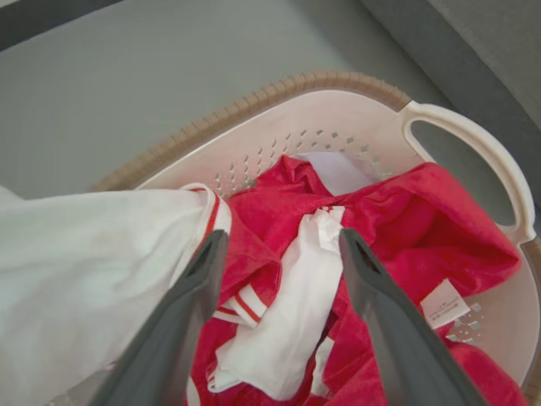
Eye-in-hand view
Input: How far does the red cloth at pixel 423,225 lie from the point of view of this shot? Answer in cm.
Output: 17.5
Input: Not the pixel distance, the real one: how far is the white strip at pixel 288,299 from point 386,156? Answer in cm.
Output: 13.4
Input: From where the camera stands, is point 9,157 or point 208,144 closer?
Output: point 208,144
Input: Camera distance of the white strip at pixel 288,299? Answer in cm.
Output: 17.7
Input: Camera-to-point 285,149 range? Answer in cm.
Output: 24.8
